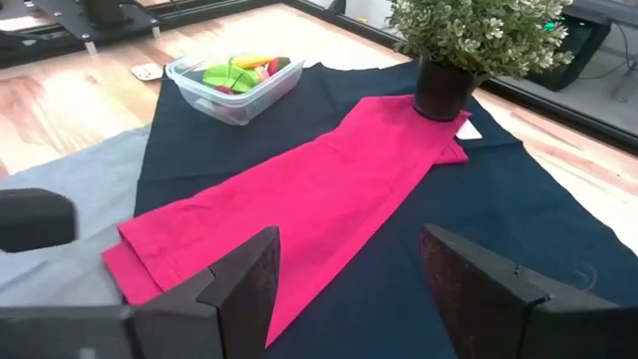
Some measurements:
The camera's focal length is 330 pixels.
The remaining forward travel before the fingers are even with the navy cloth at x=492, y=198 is 9 in.
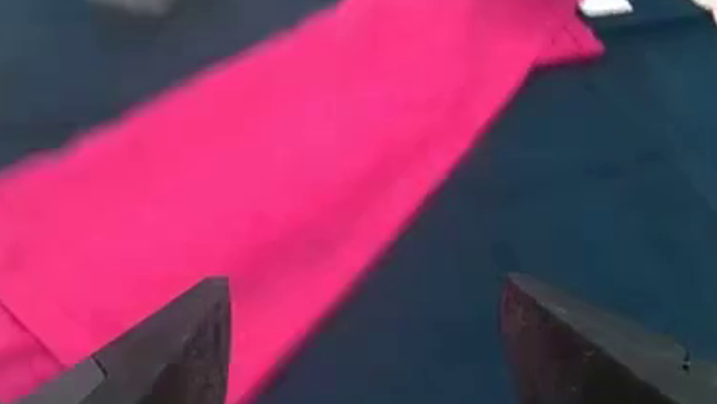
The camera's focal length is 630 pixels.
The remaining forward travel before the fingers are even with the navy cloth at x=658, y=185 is 8 in.
